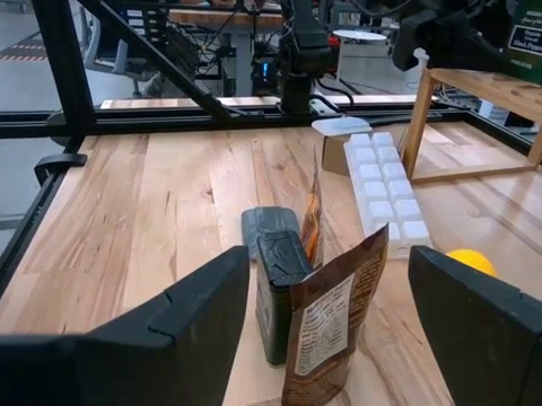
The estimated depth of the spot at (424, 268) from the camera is 9.3cm.
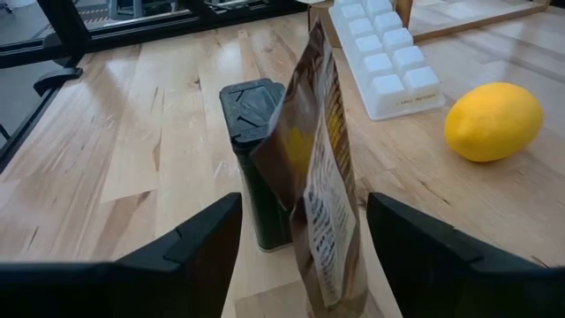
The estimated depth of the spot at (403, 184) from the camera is 19.9cm.
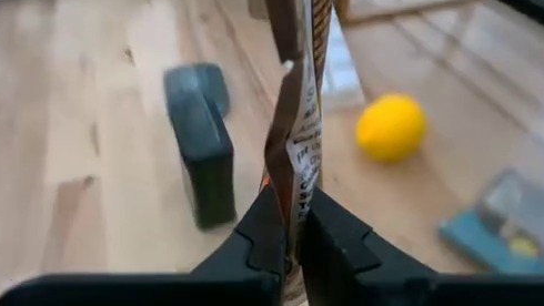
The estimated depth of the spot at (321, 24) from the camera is 8.2cm.
